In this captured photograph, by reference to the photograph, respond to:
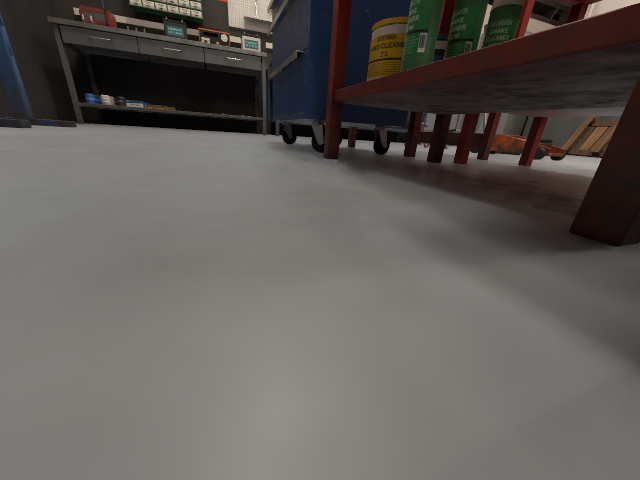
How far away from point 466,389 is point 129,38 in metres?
3.66

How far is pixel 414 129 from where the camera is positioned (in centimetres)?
118.3

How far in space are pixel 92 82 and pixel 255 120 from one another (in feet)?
5.96

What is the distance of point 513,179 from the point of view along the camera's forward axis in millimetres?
675

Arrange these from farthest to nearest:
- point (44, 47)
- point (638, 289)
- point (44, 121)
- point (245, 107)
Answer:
point (245, 107)
point (44, 47)
point (44, 121)
point (638, 289)

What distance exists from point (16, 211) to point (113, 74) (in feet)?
13.24

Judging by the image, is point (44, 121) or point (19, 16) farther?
point (19, 16)

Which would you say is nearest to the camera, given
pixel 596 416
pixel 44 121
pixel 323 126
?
pixel 596 416

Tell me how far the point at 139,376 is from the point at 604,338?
0.645ft

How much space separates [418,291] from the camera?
149mm

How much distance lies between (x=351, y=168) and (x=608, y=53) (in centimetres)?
45.9

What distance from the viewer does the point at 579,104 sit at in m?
0.55

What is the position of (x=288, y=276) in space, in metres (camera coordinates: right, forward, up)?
(-0.019, 0.155, -0.022)

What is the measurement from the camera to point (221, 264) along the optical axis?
163 millimetres

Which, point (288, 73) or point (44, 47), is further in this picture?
point (44, 47)

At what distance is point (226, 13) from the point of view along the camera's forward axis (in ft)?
10.49

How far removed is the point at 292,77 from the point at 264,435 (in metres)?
1.30

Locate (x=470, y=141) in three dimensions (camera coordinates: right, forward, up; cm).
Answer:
(58.4, 101.4, 38.2)

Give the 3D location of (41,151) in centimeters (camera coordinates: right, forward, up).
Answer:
(-62.8, 59.0, 20.0)

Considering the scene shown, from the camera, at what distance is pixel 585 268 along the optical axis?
0.633 ft

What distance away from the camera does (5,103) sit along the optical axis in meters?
2.02

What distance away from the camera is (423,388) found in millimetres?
91

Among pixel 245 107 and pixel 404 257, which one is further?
pixel 245 107
